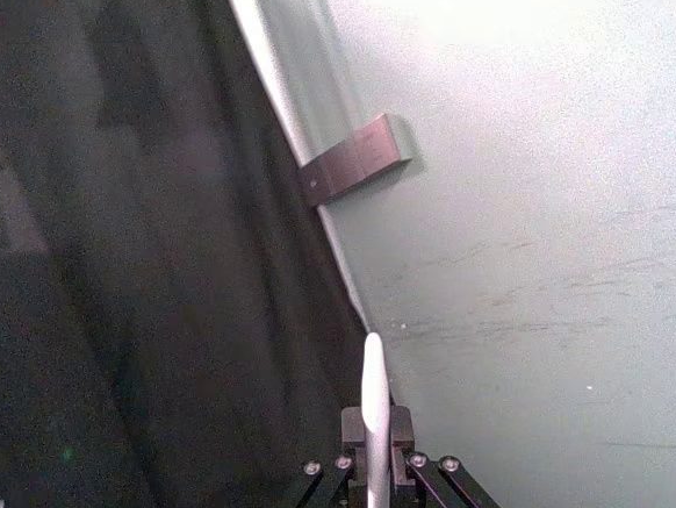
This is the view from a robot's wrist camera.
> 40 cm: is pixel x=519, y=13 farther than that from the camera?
Yes.
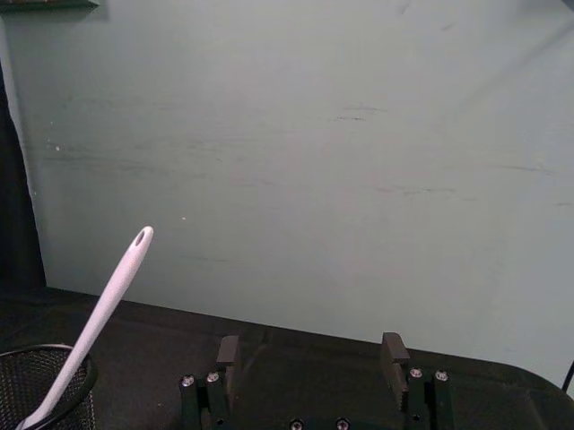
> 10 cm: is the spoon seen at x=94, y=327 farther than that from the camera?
Yes.
